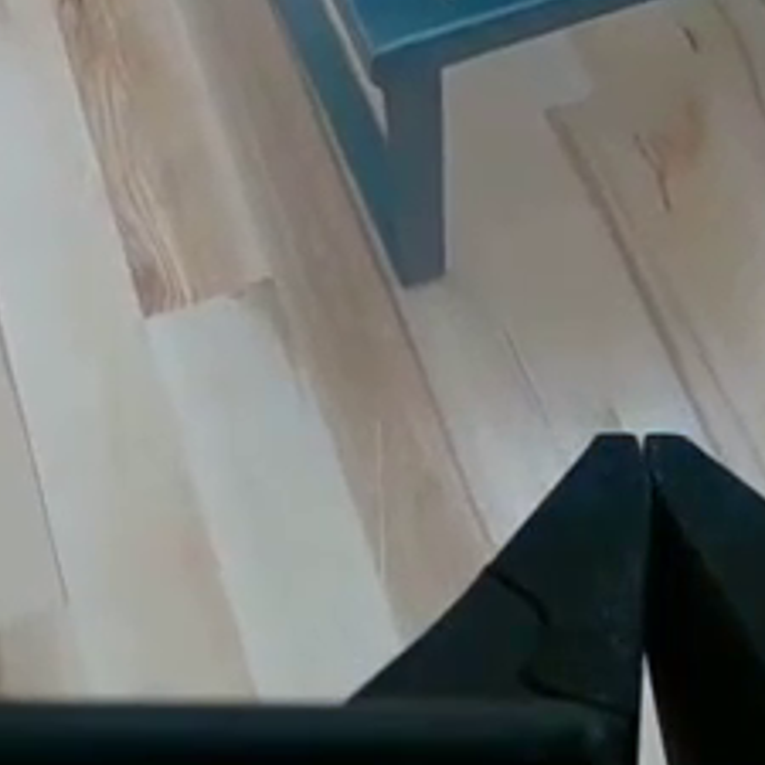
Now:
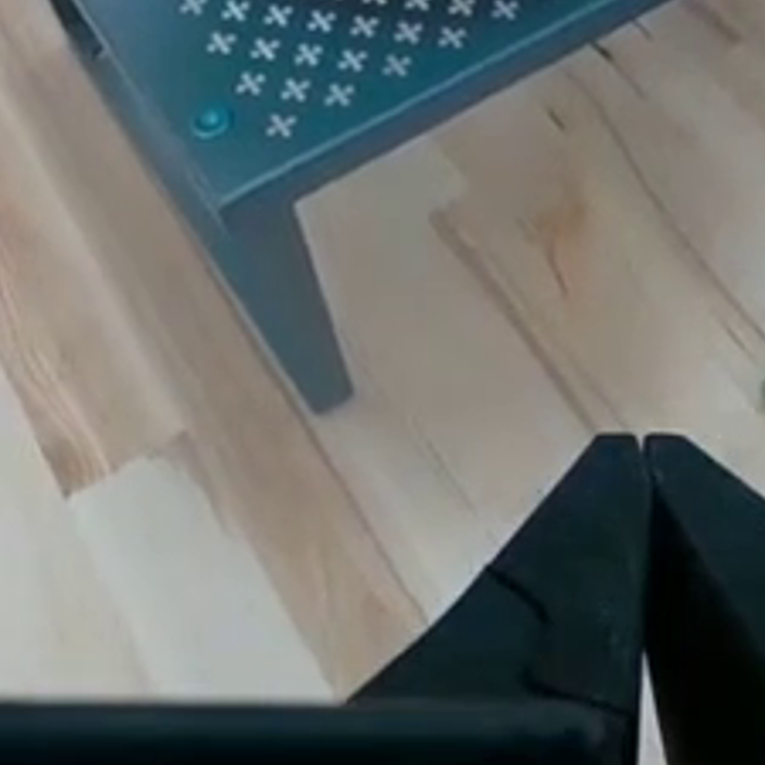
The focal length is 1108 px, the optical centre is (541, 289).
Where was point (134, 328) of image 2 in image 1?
[237, 165]
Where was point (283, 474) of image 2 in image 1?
[361, 338]
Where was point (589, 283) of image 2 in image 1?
[696, 211]
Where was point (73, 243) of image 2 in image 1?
[190, 69]
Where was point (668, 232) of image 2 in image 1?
out of view
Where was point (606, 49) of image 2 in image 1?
out of view
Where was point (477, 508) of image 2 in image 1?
[545, 409]
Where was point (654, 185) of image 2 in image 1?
out of view
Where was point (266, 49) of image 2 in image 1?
out of view
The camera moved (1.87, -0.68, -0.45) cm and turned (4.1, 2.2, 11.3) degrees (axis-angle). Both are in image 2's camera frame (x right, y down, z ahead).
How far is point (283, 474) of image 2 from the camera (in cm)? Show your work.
In image 1: (361, 338)
Lens distortion: small
Corrected for the turn = (361, 338) rotated by (-4.1, -2.2, -11.3) degrees = (337, 457)
Parallax in x = 337 − 283 = 54 px
Pixels from centre = 337 − 541 = -204 px
Depth = (focal length × move right − pixels from centre × move ahead) ÷ parallax = (1108 × 1.87 − (-204) × (-0.45)) ÷ 54 = (2071.96 − 91.8) ÷ 54 = 1980.16 ÷ 54 = 36.7 cm
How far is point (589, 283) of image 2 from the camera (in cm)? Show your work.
In image 1: (696, 211)
Lens distortion: small
Corrected for the turn = (696, 211) rotated by (-4.1, -2.2, -11.3) degrees = (642, 266)
Parallax in x = 642 − 589 = 53 px
Pixels from centre = 642 − 541 = 101 px
Depth = (focal length × move right − pixels from centre × move ahead) ÷ parallax = (1108 × 1.87 − 101 × (-0.45)) ÷ 53 = (2071.96 − (-45.45)) ÷ 53 = 2117.41 ÷ 53 = 40.0 cm
